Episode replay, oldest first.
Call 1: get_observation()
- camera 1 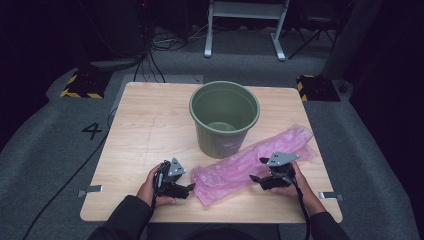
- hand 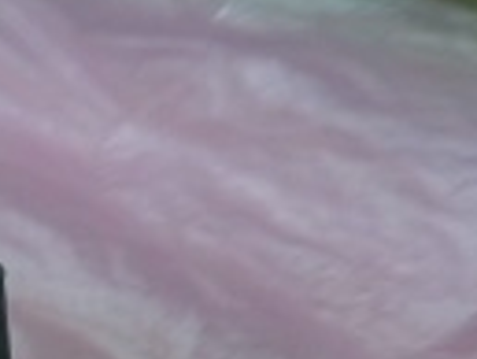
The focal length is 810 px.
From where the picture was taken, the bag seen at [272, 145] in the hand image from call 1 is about 158 millimeters away.
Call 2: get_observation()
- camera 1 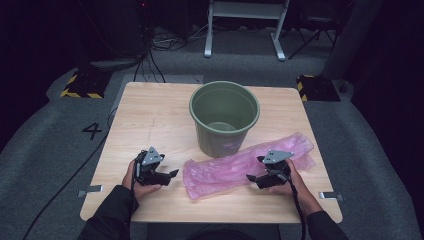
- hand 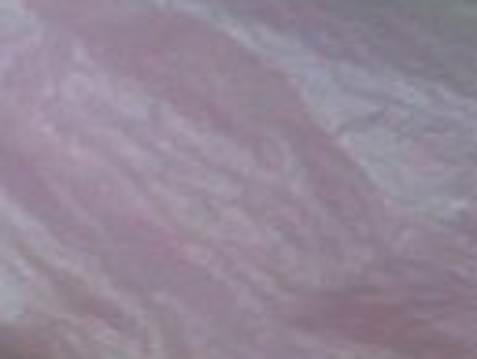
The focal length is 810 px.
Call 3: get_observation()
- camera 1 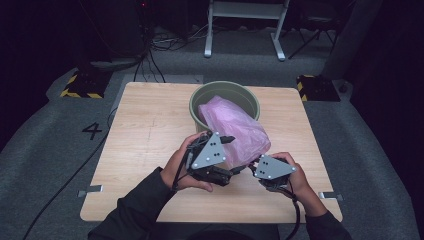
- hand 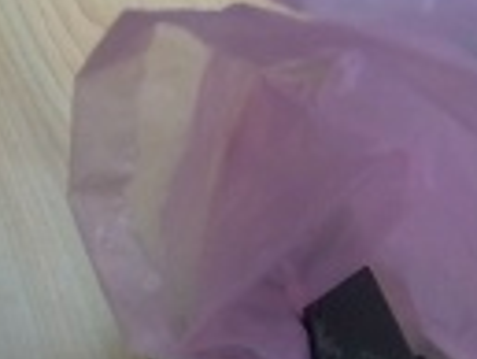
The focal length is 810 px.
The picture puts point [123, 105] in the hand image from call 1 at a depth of 162 millimeters.
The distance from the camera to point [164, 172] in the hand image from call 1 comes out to 153 millimeters.
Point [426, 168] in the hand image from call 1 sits 157 millimeters from the camera.
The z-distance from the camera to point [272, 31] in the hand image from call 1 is 175 millimeters.
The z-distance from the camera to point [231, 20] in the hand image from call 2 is 151 millimeters.
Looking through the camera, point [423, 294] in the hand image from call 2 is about 123 millimeters away.
